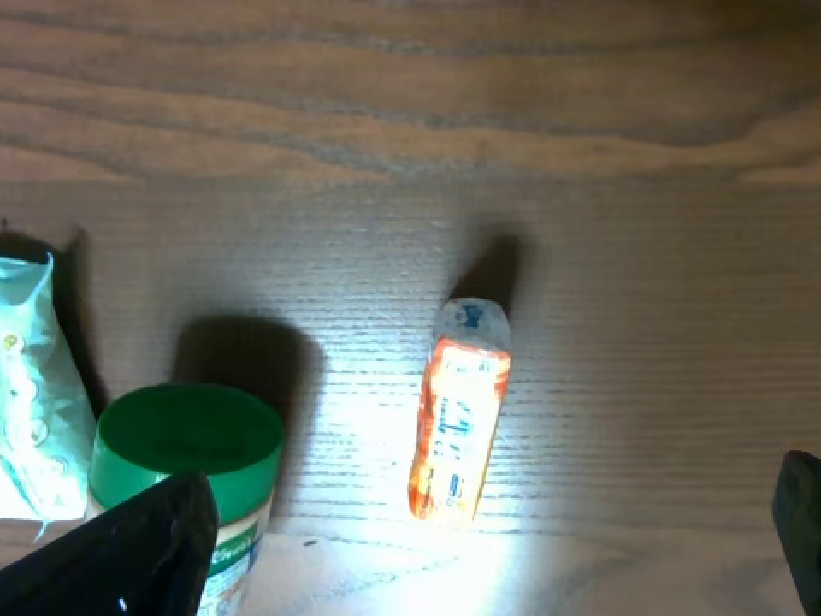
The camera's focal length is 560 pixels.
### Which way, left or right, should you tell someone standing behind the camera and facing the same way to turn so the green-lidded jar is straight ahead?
left

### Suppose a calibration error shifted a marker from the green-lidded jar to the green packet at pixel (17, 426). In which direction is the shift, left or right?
left

